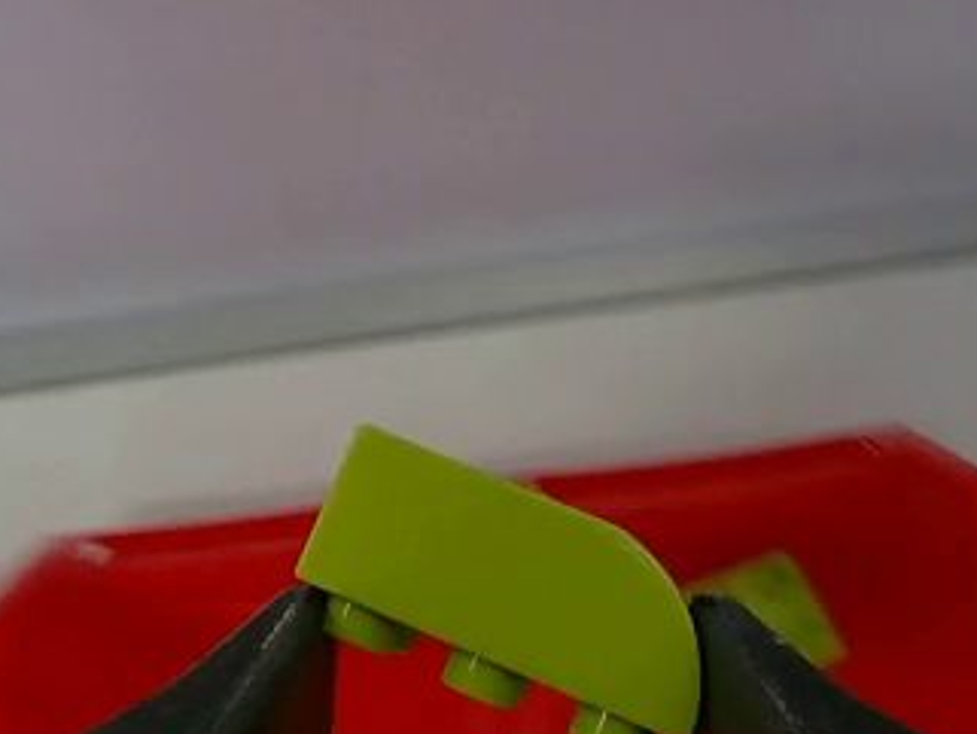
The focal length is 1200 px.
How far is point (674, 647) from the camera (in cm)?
13.4
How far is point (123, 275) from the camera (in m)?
0.393
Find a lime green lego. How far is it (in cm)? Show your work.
Pixel: (427, 546)
Endpoints: (473, 697), (557, 504)
Size in the image = √((557 − 473)² + (697 − 504)²) = 210 px
Physical size ≈ 2.4 cm
Distance from the camera = focal length × physical size / size in the image = 1200 × 2.4 / 210 = 13.7 cm
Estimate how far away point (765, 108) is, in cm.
36.6
